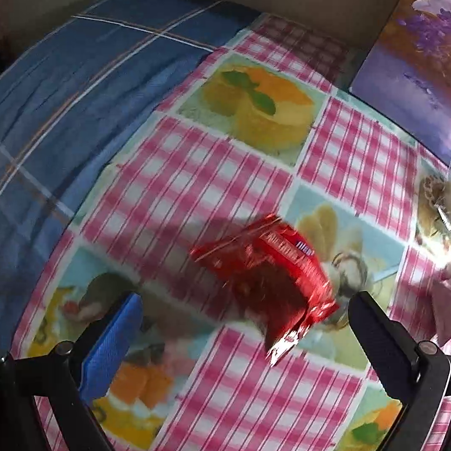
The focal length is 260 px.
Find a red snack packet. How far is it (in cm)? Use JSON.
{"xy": [276, 276], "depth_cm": 13.6}
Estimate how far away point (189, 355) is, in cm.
15.1
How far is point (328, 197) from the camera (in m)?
0.204
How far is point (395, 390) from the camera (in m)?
0.061
